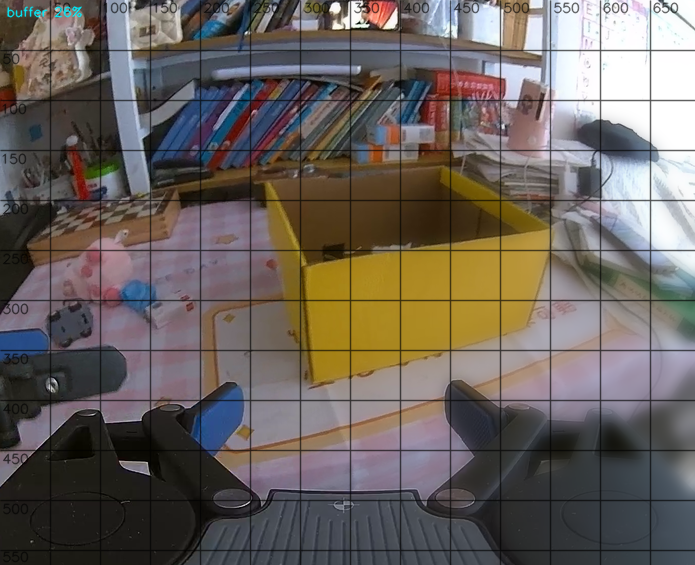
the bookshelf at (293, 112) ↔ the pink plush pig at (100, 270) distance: 52.9cm.
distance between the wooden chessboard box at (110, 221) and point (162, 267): 16.6cm.
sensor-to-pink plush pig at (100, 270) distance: 39.8cm.
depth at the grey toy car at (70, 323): 34.8cm.
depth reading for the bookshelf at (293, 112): 75.0cm.
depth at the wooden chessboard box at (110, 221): 54.5cm.
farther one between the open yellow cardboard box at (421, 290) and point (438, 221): Point (438, 221).
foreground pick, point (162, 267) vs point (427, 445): Point (427, 445).
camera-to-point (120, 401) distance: 29.3cm.
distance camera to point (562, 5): 91.3cm.
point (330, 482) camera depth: 25.8cm.
